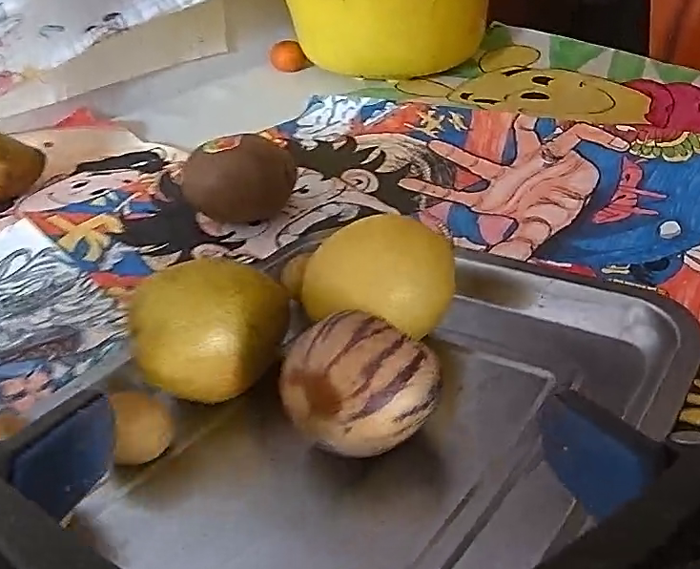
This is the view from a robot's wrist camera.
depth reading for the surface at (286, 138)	51.9 centimeters.
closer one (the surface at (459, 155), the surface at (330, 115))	The surface at (459, 155).
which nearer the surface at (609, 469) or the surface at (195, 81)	The surface at (609, 469).
